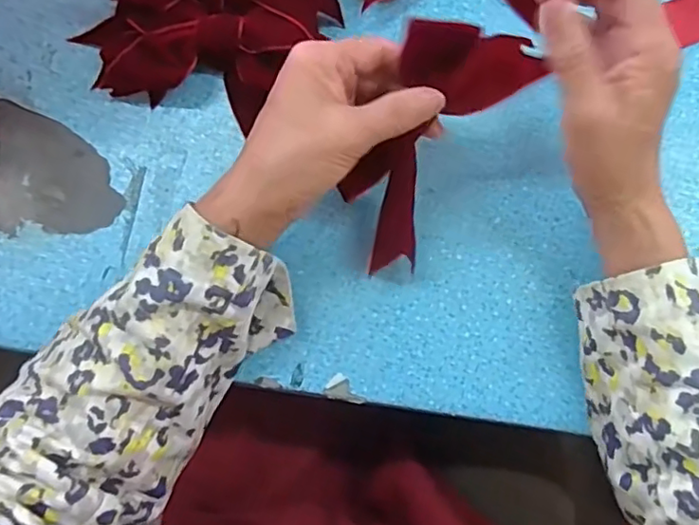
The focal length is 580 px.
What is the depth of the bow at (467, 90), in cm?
31.3
